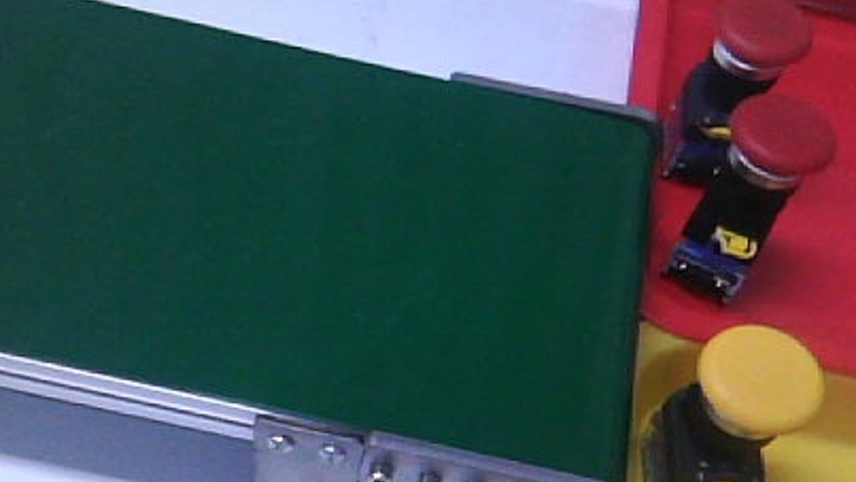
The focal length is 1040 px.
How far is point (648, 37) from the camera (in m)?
0.461
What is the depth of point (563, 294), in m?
0.335
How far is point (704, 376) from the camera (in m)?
0.317
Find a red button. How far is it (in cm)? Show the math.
Pixel: (780, 132)
Opposite edges: (730, 118), (833, 152)
Size in the image = √((833 - 730)² + (152 - 118)²) = 108 px
Physical size ≈ 3.7 cm
Distance from the camera = focal length × physical size / size in the image = 1040 × 3.7 / 108 = 35.6 cm
